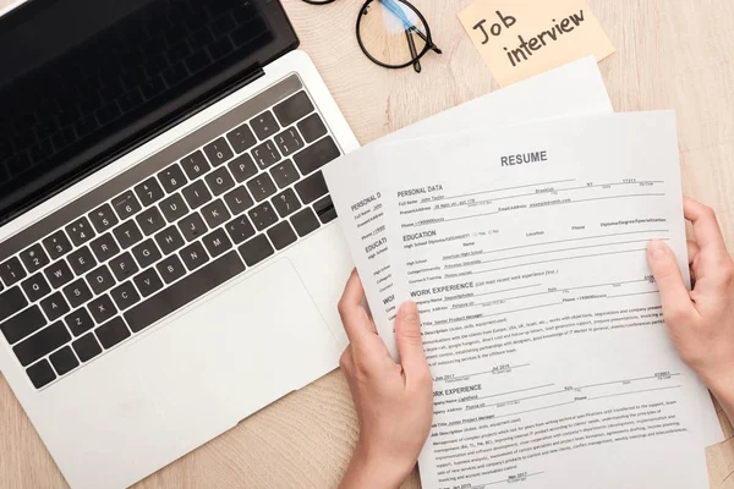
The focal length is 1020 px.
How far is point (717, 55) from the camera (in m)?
0.73
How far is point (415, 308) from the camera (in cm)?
70.5
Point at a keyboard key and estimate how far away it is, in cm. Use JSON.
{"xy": [185, 291], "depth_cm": 72.5}
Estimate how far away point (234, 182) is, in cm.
72.4
